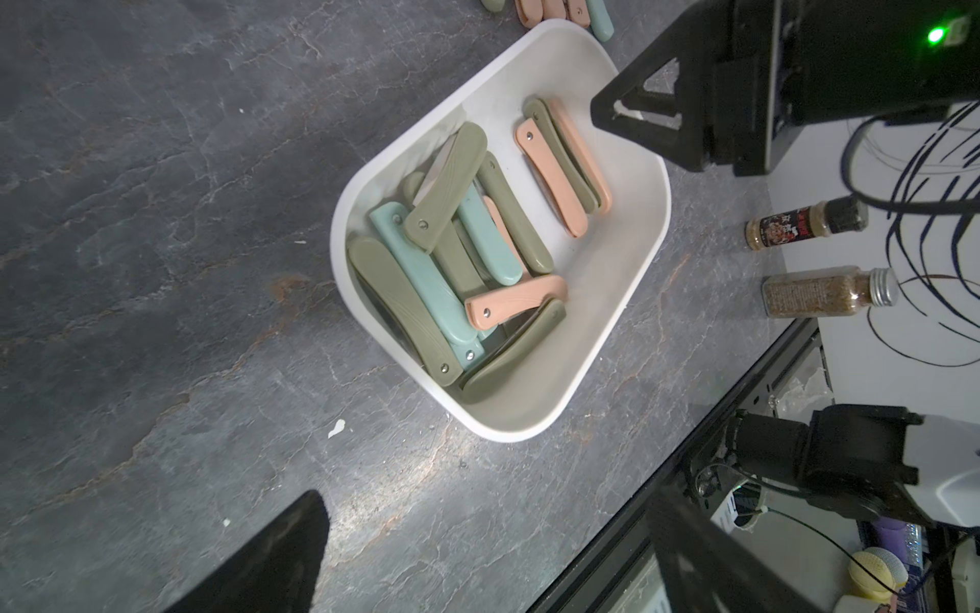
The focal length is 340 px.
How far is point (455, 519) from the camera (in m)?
0.237
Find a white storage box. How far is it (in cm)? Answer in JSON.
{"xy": [556, 65], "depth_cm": 25.1}
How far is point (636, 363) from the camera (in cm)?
33.8
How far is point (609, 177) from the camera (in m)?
0.298
